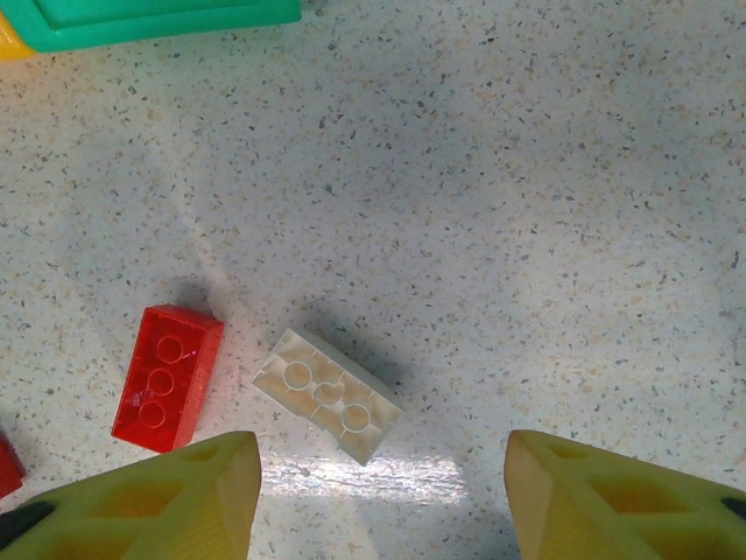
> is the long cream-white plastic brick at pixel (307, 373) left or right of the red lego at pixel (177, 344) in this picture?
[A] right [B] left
A
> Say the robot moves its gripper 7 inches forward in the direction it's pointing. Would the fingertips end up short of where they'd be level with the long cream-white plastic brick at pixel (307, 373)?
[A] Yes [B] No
B
